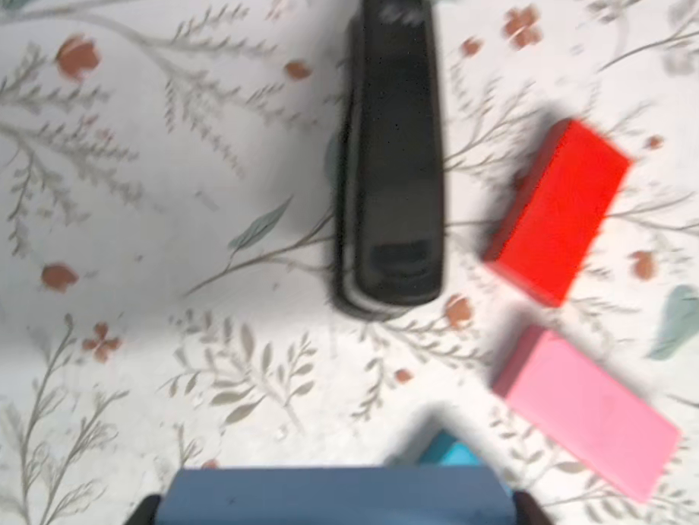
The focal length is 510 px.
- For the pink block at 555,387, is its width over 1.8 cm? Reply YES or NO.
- YES
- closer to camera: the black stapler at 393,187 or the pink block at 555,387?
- the black stapler
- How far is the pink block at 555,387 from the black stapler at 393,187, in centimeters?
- approx. 9.3 cm
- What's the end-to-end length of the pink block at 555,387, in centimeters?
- approx. 6.3 cm
